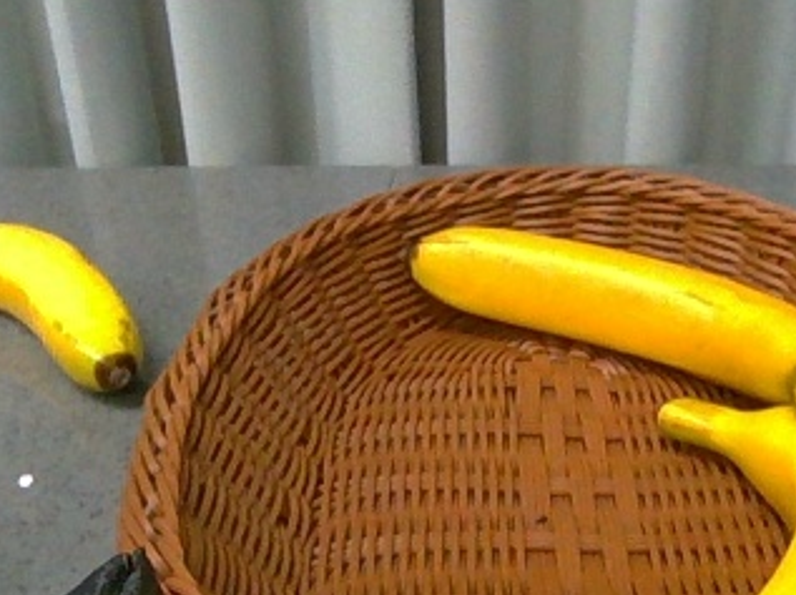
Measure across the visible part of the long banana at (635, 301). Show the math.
Actual size ~ 3.9 cm
Endpoints: (621, 350), (649, 256)
Size in the image = sqrt((649 - 621)**2 + (350 - 256)**2) = 98 px
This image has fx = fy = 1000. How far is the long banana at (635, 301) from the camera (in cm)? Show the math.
Distance = focal length * actual size / size in the image = 1000 * 3.9 / 98 = 39.8 cm
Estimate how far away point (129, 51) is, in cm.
64.1
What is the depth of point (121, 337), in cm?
40.7
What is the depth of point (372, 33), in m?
0.619
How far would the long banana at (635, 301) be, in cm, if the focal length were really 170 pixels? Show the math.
Distance = focal length * actual size / size in the image = 170 * 3.9 / 98 = 6.8 cm
